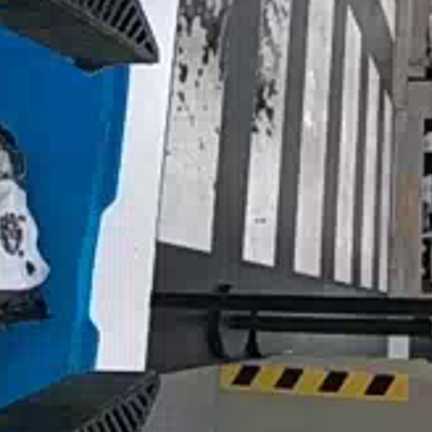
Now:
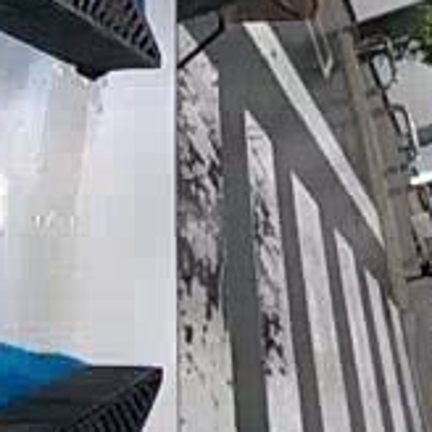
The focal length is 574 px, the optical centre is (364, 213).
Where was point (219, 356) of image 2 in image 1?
[211, 103]
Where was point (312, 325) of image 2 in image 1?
[305, 99]
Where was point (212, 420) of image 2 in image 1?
[196, 159]
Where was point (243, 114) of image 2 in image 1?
out of view
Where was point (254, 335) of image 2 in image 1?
[248, 91]
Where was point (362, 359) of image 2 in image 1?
[347, 143]
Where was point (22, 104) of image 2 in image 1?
out of view
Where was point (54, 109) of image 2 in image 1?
out of view
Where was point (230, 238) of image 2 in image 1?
out of view
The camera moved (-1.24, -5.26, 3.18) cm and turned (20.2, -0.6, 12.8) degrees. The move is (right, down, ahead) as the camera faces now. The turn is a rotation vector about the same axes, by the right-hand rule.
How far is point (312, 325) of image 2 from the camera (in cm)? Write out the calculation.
In image 1: (305, 99)
Lens distortion: small
Without the rotation = (305, 99) rotated by (-20.2, 0.6, -12.8) degrees = (310, 317)
Parallax in y = 317 - 325 = -8 px, too small to triangulate
Depth by eye ≈ 354.2 cm
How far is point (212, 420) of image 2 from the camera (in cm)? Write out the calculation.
In image 1: (196, 159)
Lens distortion: small
Without the rotation = (196, 159) rotated by (-20.2, 0.6, -12.8) degrees = (211, 403)
Parallax in y = 403 - 420 = -17 px
Pixels from centre = 403 - 213 = 190 px
Depth = (focal length × move down - pixels from centre × move ahead) / parallax = (574 × (-5.26) - 190 × 3.18) / (-17) = (-3019.24 - 604.2) / (-17) = -3623.44 / (-17) = 213.1 cm
